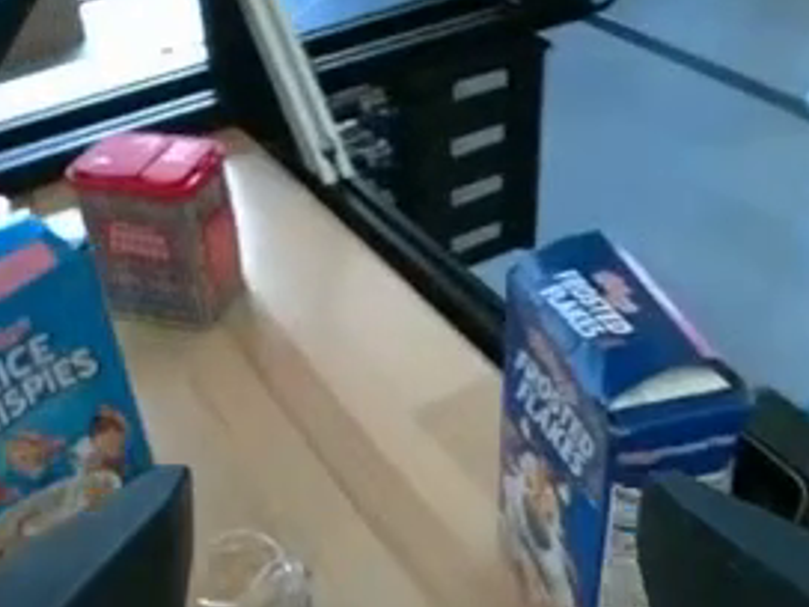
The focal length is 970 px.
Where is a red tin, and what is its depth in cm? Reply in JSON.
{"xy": [156, 224], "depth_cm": 44.8}
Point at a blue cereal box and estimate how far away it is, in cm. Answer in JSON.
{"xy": [596, 459], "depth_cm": 25.2}
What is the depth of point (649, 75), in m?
2.526
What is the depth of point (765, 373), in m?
1.598
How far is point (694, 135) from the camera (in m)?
2.257
